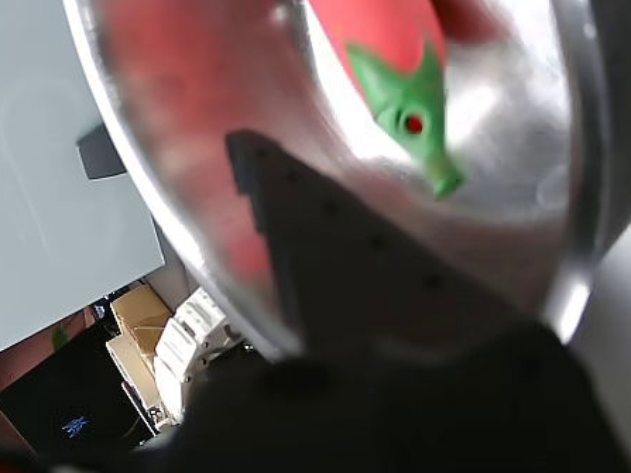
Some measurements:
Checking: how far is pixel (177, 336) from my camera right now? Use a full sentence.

Pixel (177, 336) is at a depth of 34.2cm.

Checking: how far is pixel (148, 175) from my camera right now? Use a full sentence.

Pixel (148, 175) is at a depth of 23.8cm.

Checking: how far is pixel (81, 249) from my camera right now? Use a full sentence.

Pixel (81, 249) is at a depth of 52.9cm.

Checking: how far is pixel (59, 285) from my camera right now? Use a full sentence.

Pixel (59, 285) is at a depth of 53.2cm.

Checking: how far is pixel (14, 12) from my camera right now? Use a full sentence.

Pixel (14, 12) is at a depth of 37.7cm.

